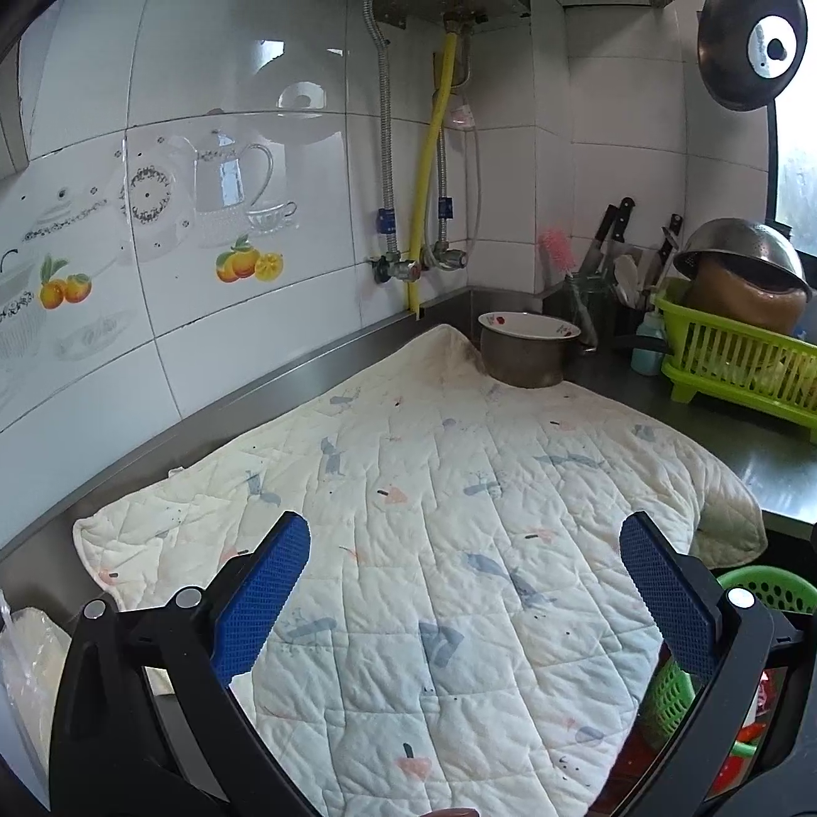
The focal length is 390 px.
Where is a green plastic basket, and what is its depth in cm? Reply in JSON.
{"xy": [668, 699], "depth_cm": 29.0}
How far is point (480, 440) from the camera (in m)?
0.534
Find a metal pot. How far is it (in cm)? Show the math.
Position in the image: (525, 347)
Edge pixels: (481, 343), (564, 356)
Apparent size = √((564 − 481)² + (356 − 343)²) = 84 px
Physical size ≈ 14.5 cm
Distance from the camera = focal length × physical size / apparent size = 390 × 14.5 / 84 = 67.3 cm
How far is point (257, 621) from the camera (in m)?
0.074
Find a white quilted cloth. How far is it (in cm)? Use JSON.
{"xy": [462, 645], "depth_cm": 28.2}
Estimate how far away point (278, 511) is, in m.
0.409
